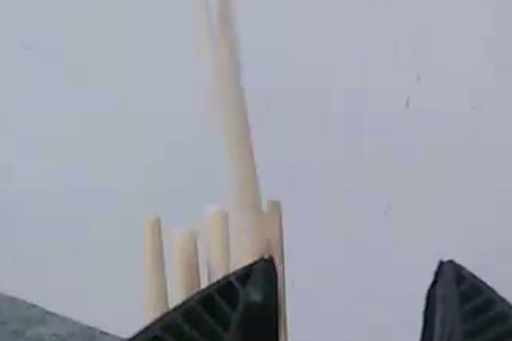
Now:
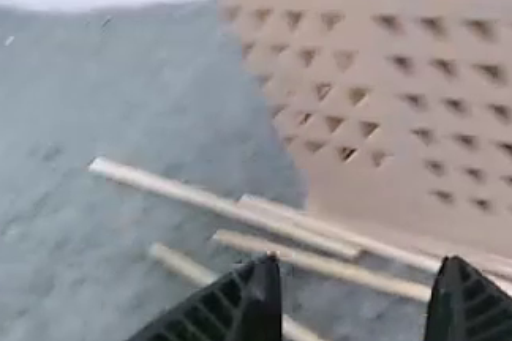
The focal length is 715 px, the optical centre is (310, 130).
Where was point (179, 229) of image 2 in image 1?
out of view
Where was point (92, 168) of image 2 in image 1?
out of view
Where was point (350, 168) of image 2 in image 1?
out of view
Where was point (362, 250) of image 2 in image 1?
out of view
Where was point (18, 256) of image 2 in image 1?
out of view
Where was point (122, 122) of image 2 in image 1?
out of view
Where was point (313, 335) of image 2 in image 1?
out of view
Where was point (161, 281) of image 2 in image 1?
out of view
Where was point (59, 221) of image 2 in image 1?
out of view
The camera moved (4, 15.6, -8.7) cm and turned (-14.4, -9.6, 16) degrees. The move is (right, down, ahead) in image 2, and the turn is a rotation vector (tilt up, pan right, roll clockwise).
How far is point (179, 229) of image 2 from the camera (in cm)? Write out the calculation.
In image 1: out of view, so can't triangulate
Depth by eye ≈ 34.2 cm
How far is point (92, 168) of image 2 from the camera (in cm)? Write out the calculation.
In image 1: out of view, so can't triangulate
Depth by eye ≈ 40.7 cm
